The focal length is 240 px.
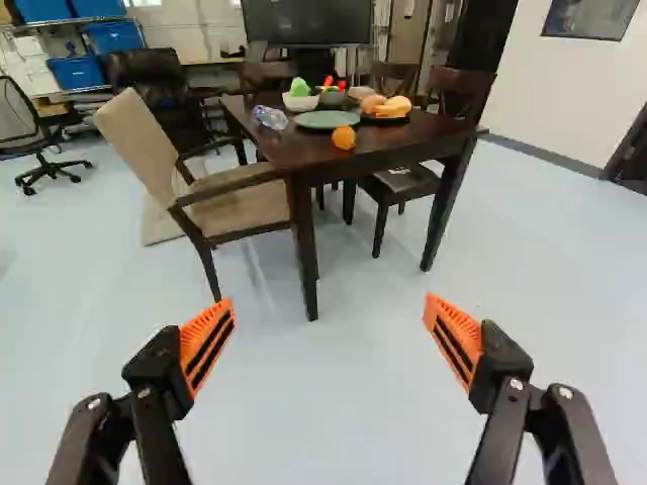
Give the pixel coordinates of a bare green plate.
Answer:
(327, 120)

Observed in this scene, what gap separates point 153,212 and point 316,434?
175.3 cm

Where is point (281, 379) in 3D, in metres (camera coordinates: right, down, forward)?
(-0.185, 0.455, 0.882)

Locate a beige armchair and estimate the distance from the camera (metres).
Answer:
(238,198), 1.011 metres

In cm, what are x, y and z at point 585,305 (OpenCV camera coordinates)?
(120.2, 24.4, 112.4)

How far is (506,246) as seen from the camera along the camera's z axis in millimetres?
1442

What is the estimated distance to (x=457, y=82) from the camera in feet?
3.567

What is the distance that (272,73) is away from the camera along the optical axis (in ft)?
4.592

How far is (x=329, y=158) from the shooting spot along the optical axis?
25.71 inches

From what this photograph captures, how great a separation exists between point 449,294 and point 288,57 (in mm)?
3551

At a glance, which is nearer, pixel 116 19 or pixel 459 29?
pixel 116 19

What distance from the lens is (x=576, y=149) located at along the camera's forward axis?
2.326 m

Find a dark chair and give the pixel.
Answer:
[404,181]

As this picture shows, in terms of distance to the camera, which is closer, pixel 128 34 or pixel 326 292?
pixel 326 292

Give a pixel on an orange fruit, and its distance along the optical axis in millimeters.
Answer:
(343, 137), 691 millimeters

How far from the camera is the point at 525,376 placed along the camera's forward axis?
0.355 feet

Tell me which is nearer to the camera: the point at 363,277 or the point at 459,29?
the point at 363,277

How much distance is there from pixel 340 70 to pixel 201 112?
3.087 m

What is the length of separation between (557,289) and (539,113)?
2412 mm

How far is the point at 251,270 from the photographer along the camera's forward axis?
1.282 m

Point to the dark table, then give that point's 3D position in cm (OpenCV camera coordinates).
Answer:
(374, 154), at (12.1, -28.9, 70.1)

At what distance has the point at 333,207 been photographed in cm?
179.2
